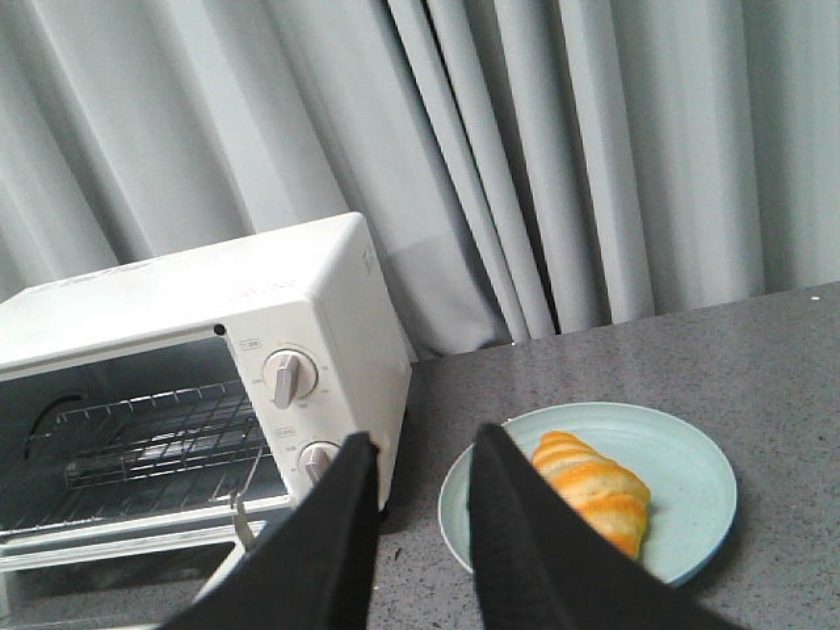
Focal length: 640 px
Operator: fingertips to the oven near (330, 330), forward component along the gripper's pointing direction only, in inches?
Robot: 12.0 inches.
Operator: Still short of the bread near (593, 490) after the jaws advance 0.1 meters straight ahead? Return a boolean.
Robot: True
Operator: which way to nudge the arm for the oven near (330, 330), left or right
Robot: Left.
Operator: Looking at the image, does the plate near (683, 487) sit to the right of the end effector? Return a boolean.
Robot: True
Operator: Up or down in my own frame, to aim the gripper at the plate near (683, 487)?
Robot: Down.
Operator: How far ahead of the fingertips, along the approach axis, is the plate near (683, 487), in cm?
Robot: 27.7 centimeters.
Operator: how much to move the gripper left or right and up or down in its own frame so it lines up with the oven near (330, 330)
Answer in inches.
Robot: 2.4 inches left, 4.0 inches down.
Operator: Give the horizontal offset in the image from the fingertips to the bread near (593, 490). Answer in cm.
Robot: 11.1 centimeters right.
